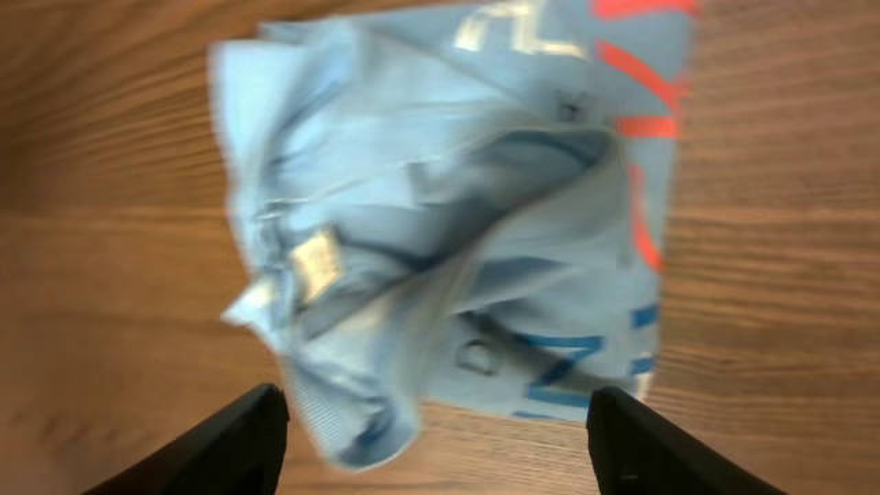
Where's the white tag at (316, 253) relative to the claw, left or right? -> left
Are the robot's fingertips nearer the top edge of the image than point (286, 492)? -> yes
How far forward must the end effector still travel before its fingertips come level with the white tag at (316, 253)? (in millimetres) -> 111 millimetres
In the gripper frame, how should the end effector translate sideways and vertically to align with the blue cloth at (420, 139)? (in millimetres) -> left 7 millimetres and up 35 millimetres
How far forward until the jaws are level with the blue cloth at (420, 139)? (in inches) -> 4 inches
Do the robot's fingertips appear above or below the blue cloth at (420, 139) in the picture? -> below
